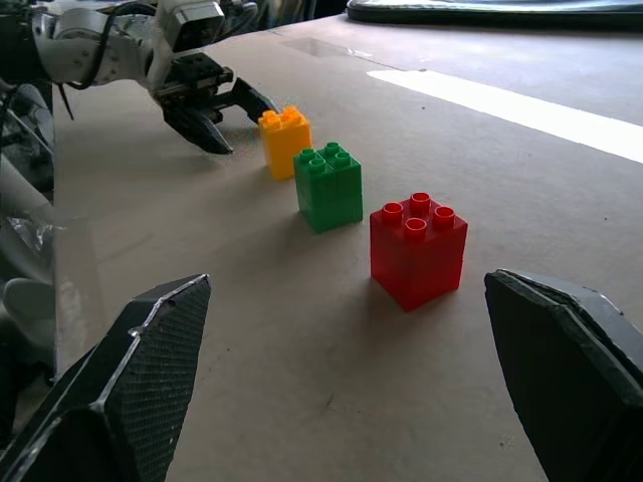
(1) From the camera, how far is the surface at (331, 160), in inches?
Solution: Maybe 9.0 in.
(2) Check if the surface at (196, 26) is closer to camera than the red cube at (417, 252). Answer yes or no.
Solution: no
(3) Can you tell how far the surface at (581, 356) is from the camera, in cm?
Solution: 6.3 cm, roughly.
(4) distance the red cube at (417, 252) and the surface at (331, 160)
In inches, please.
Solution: Around 3.5 in.
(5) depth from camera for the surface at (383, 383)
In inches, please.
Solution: Its depth is about 6.0 in.
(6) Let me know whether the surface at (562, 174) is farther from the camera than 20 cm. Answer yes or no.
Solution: yes
